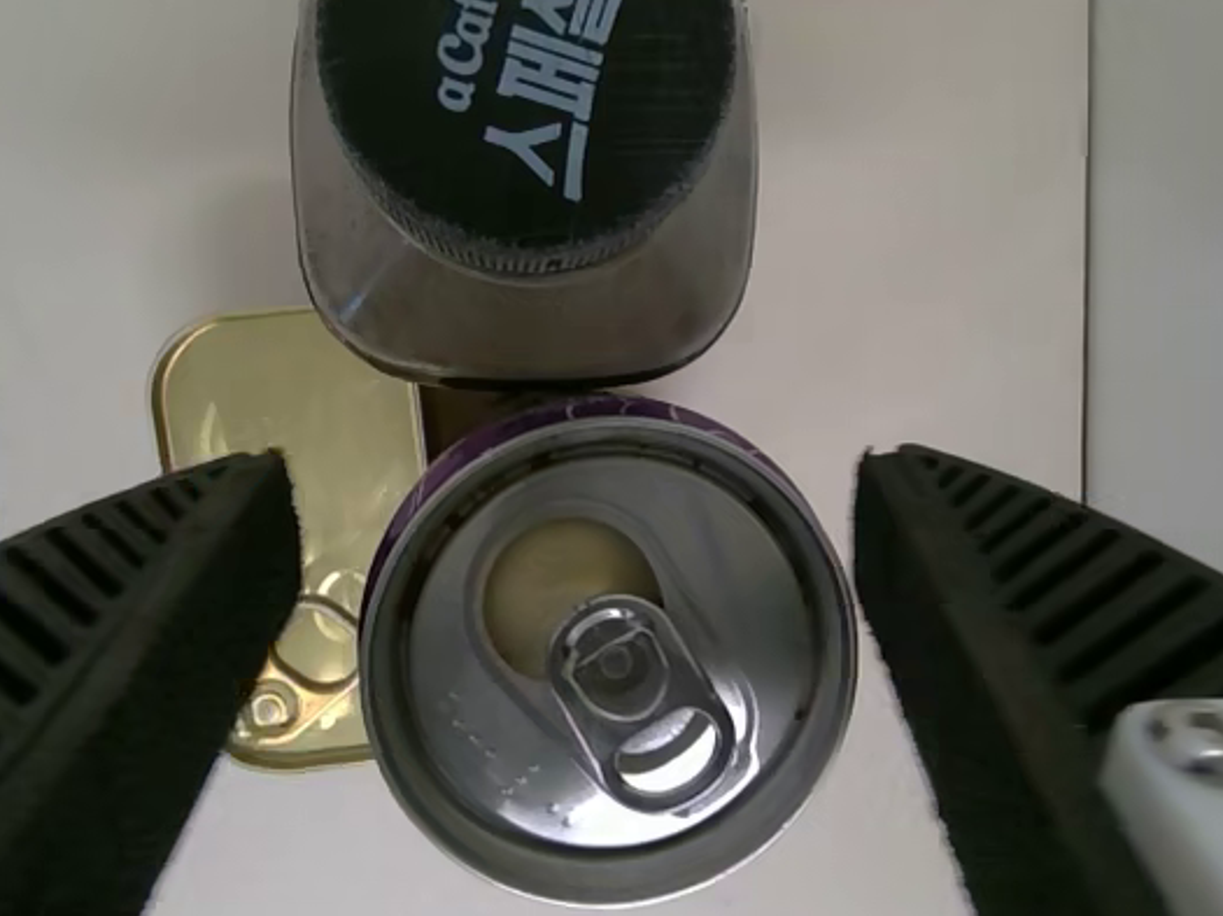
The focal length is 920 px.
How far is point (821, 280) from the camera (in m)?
0.254
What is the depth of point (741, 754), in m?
0.103
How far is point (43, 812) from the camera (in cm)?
6.3
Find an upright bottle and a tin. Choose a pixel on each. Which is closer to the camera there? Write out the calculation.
Upright bottle: pixel (525, 94), depth ≈ 8.2 cm
Tin: pixel (306, 464), depth ≈ 19.2 cm
Depths: 8.2 < 19.2
Closer to the camera: upright bottle
